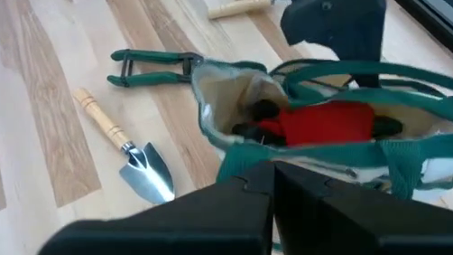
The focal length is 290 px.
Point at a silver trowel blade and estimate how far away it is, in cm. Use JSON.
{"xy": [145, 174], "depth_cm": 31.3}
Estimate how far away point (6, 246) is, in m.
0.281
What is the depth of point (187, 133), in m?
0.344
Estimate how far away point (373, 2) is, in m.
0.152
